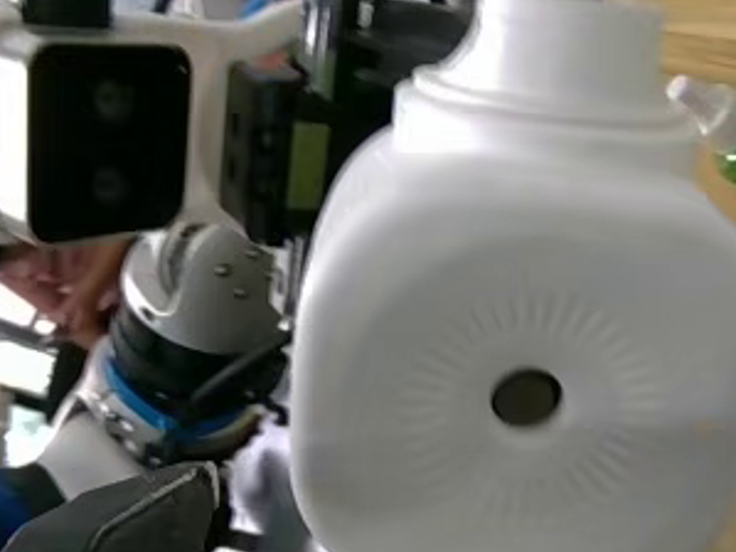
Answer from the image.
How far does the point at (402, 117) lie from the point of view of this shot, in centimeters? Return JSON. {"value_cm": 11.6}
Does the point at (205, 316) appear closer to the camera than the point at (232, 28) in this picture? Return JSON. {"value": false}
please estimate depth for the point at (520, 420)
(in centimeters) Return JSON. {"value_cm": 10.9}
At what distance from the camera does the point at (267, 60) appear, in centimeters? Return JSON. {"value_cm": 21.5}
